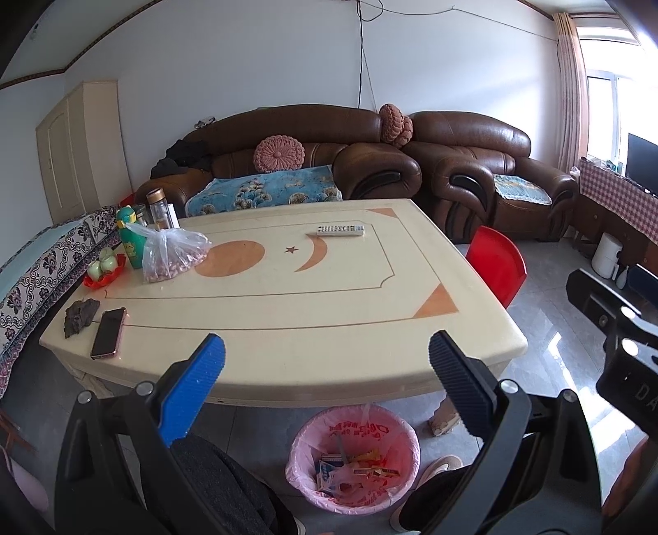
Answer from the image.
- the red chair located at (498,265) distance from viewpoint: 648 millimetres.
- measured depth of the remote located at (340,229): 746 millimetres.
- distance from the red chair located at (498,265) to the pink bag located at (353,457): 701 millimetres.
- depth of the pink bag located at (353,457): 553 millimetres.
